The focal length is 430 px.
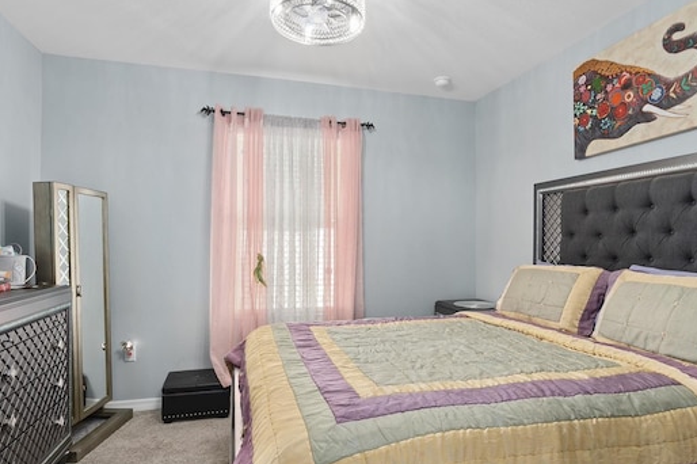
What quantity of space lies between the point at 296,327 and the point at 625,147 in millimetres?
2052

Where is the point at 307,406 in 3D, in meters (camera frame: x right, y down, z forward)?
(-0.11, 0.48, 1.16)

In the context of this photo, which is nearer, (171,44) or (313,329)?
(313,329)

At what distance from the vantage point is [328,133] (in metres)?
3.42

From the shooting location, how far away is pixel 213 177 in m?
3.18

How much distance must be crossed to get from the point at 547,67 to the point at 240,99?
2.22m

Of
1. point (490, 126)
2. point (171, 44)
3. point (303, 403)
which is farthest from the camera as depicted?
point (490, 126)

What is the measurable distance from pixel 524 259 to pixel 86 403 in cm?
312

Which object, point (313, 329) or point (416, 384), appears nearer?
point (416, 384)

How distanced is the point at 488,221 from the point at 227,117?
227cm

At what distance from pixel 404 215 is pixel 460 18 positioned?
63.3 inches

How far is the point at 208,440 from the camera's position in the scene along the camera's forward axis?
252cm

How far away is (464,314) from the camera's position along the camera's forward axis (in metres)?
2.62

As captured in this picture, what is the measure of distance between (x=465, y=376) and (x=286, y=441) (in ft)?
2.13

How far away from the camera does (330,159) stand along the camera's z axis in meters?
3.41

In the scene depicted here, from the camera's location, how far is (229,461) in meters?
2.25

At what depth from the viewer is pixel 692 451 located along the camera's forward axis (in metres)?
1.21

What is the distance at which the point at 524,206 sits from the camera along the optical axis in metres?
3.17

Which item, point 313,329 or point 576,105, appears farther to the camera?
point 576,105

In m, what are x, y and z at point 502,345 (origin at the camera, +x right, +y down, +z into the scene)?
(0.67, 0.49, 1.81)

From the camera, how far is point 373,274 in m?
3.56

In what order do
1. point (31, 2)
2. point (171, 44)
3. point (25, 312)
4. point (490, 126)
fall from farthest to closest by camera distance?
point (490, 126) → point (171, 44) → point (31, 2) → point (25, 312)

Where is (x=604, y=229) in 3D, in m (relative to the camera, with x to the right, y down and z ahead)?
(1.46, -0.01, 2.39)
